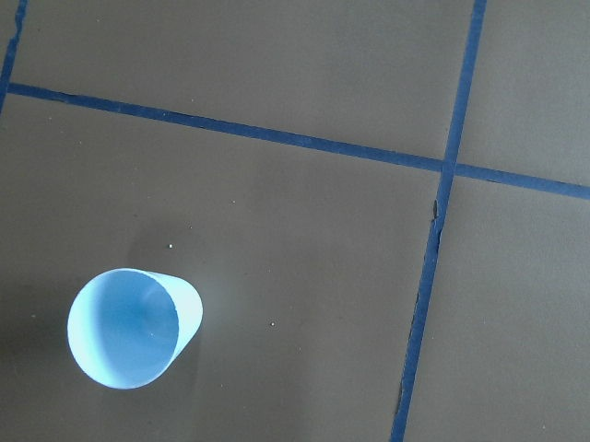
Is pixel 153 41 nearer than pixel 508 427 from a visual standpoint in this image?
No

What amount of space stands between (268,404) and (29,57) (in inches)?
14.57

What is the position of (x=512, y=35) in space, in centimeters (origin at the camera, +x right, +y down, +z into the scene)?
(17.9, -15.3, 35.2)

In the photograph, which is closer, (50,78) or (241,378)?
(241,378)

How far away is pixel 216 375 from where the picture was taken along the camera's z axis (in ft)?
1.155

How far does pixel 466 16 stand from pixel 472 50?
0.098ft

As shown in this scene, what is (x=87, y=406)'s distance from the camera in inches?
14.08

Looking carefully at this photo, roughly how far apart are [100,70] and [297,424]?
0.347 metres

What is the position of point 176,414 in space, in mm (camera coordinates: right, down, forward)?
(-99, 162, 352)

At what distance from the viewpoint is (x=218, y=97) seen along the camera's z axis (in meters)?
0.367

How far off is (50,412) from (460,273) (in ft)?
1.185

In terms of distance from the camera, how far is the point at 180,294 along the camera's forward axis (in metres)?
0.301

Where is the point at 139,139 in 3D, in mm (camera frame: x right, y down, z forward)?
(-136, -70, 370)

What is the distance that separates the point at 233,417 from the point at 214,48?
12.31 inches

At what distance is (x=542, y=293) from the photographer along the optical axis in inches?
13.29

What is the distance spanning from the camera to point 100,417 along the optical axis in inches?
14.03

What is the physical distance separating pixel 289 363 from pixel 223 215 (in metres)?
0.134

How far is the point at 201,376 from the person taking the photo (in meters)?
0.353

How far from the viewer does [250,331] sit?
1.156ft

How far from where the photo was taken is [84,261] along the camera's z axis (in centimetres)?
36.6

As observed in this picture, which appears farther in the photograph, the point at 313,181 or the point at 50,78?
the point at 50,78
